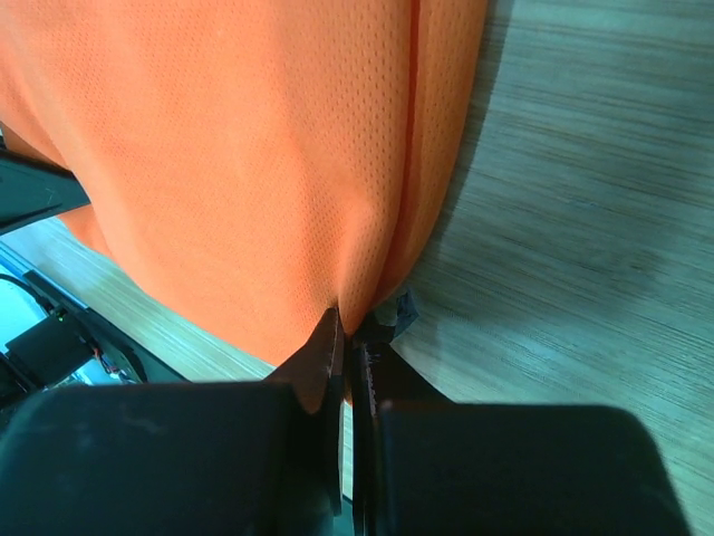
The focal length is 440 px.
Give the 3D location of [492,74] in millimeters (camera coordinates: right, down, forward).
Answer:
(25, -36, 80)

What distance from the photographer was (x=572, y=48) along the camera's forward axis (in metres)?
0.070

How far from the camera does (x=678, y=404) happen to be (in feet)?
0.319

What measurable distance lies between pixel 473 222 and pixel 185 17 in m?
0.088

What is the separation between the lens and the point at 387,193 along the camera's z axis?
0.331ft

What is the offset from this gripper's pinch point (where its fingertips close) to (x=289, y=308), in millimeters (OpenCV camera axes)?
(-21, -4, 1)

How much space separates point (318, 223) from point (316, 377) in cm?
4.8

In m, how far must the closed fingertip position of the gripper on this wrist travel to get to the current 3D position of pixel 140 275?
0.120

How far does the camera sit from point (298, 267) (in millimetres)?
135

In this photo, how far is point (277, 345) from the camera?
172mm

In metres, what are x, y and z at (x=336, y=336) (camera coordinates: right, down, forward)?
(-0.006, 0.018, 0.116)

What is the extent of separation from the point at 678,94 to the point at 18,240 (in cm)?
55.7

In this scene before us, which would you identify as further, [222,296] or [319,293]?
[222,296]

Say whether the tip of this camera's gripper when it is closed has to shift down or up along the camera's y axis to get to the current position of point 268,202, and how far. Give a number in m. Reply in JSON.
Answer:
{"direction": "up", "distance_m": 0.037}

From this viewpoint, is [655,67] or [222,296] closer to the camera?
[655,67]

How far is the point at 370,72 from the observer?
0.087 m

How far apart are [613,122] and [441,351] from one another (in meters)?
0.084

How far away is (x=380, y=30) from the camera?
81 mm

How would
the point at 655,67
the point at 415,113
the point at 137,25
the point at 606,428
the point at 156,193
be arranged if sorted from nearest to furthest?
the point at 606,428, the point at 655,67, the point at 415,113, the point at 137,25, the point at 156,193

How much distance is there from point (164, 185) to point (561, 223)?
13.4cm

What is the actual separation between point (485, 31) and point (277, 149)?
2.38 inches

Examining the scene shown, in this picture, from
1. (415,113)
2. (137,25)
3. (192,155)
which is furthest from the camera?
(192,155)

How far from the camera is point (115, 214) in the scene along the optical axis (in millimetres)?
191

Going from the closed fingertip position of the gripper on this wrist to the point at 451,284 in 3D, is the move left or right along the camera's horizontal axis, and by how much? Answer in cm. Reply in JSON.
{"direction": "right", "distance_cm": 2.8}

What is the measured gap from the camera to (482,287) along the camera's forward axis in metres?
0.112

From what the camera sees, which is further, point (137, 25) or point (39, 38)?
point (39, 38)

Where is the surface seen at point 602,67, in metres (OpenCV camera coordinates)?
(0.039, -0.032, 0.069)
